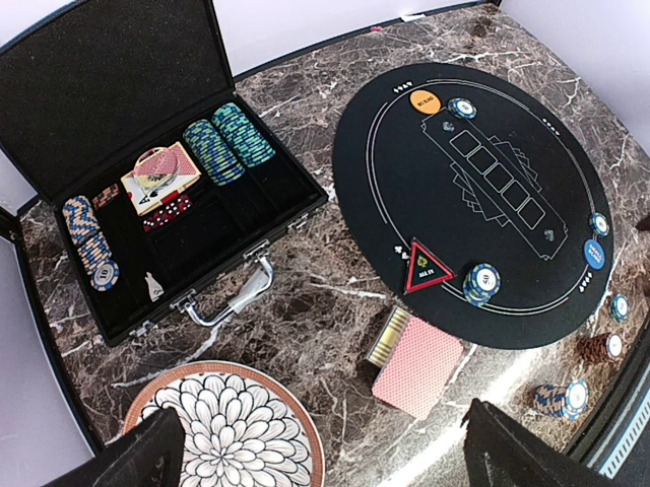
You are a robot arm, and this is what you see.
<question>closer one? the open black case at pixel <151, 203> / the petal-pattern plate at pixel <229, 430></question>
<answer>the petal-pattern plate</answer>
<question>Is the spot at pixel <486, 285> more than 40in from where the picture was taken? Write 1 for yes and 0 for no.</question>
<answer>0</answer>
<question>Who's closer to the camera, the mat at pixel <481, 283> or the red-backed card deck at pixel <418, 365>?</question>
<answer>the red-backed card deck</answer>
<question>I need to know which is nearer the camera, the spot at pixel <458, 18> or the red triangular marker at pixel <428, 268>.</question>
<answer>the red triangular marker at pixel <428, 268></answer>
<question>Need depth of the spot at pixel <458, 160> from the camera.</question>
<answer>18.0in</answer>
